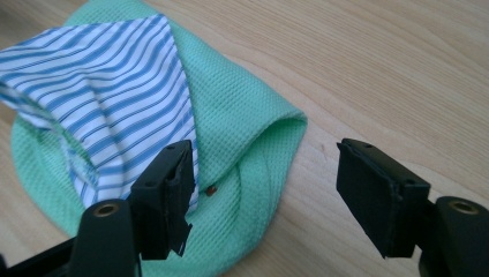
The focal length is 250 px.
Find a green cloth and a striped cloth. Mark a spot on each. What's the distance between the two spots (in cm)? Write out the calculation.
Green cloth: at (250, 124), depth ≈ 13.4 cm
Striped cloth: at (93, 79), depth ≈ 14.6 cm
Offset across the image ≈ 9.6 cm
Depth offset = 14.6 - 13.4 = 1.2 cm
Straight-line distance = sqrt(offset across the image^2 + depth offset^2) = sqrt(9.6^2 + 1.2^2) = 9.7 cm
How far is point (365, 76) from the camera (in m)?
0.173
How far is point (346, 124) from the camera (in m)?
0.158
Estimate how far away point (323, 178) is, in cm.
14.4
